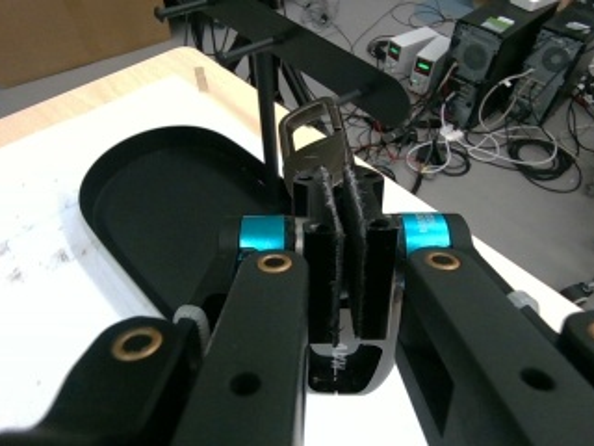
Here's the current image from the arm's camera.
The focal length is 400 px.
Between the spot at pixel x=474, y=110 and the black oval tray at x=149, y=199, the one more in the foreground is the black oval tray at x=149, y=199.
